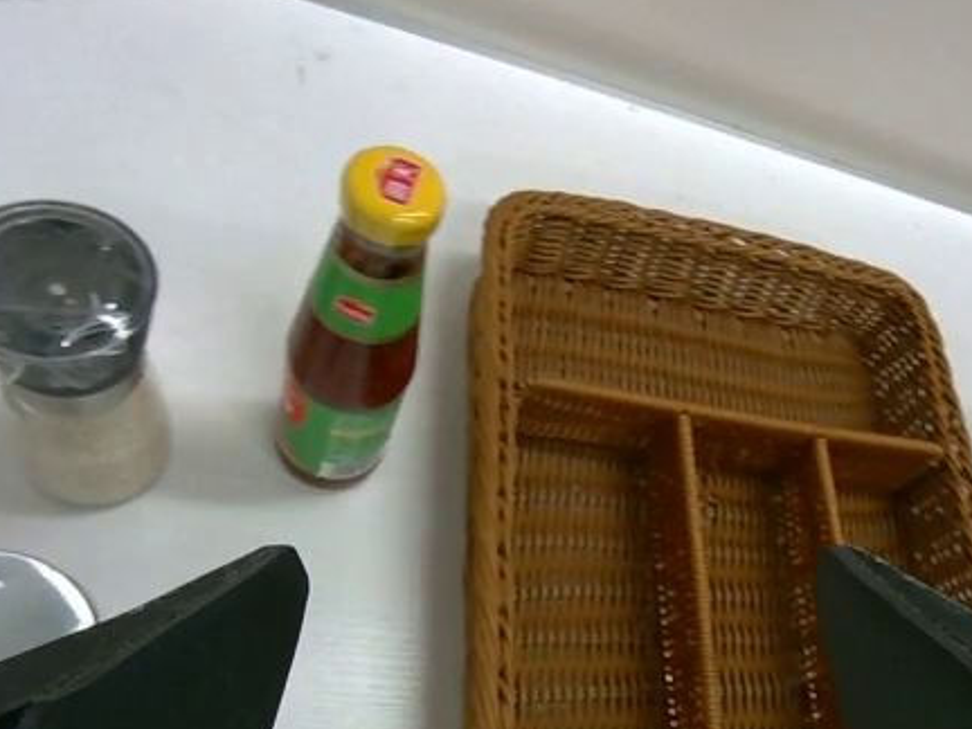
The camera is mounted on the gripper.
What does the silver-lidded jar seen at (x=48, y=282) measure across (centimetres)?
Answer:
Approximately 5.7 cm.
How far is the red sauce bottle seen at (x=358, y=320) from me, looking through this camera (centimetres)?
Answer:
Approximately 31.2 cm.
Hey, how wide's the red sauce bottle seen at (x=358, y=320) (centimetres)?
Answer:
Approximately 4.4 cm.
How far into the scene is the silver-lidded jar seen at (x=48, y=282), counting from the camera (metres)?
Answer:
Approximately 0.283 m.
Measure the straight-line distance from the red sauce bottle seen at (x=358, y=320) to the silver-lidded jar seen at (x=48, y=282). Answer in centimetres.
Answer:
Approximately 9.9 cm.
